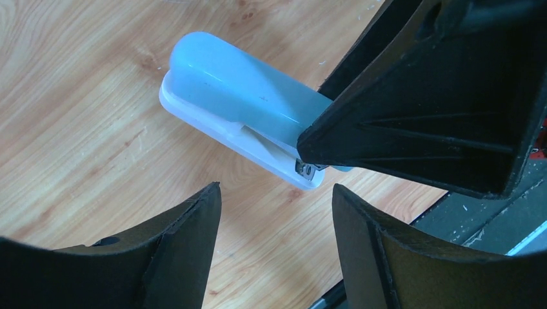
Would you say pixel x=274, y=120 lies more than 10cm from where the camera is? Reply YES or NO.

YES.

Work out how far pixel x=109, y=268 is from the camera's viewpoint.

5cm.

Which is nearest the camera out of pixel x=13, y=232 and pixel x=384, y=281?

Pixel x=384, y=281.

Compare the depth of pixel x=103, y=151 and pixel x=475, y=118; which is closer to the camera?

Pixel x=475, y=118.

